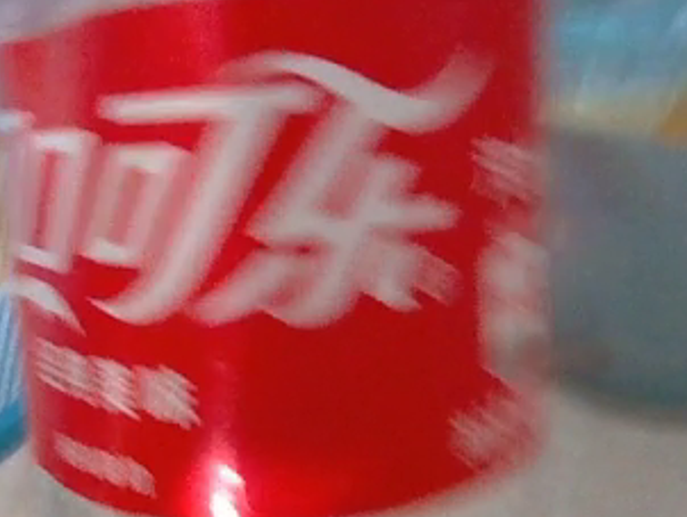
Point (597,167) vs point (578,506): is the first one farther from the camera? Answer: No
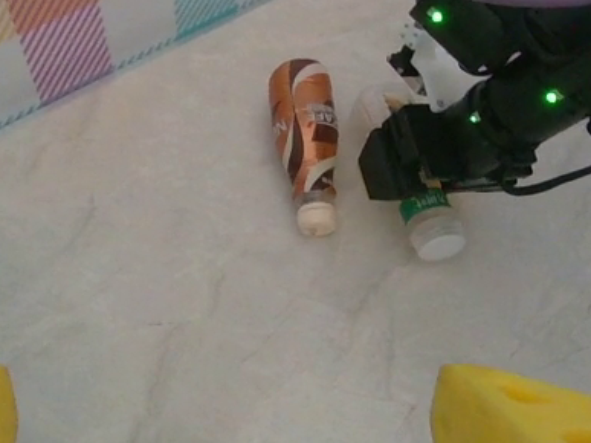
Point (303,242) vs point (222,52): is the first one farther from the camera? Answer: No
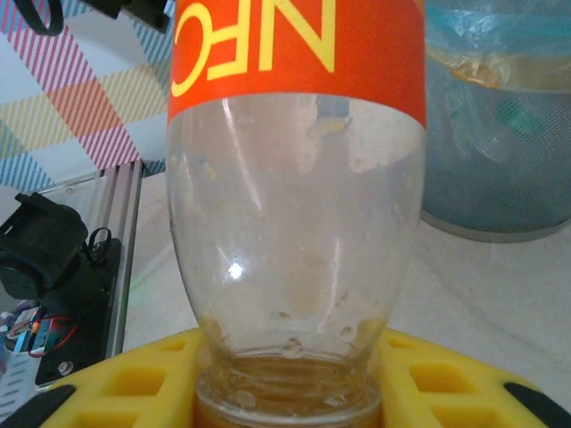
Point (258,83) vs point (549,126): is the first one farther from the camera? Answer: No
